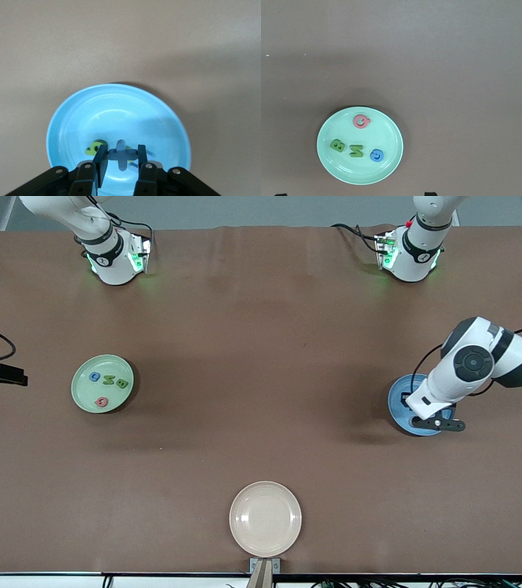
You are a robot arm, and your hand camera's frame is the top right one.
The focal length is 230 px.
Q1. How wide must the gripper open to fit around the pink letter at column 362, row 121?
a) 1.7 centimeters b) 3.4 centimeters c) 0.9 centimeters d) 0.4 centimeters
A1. b) 3.4 centimeters

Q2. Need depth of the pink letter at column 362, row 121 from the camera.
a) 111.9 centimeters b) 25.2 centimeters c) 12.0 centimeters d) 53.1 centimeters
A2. d) 53.1 centimeters

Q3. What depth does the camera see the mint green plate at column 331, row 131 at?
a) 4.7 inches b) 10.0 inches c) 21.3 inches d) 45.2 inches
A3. c) 21.3 inches

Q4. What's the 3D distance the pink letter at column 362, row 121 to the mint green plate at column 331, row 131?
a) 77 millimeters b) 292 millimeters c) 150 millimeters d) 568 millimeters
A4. a) 77 millimeters

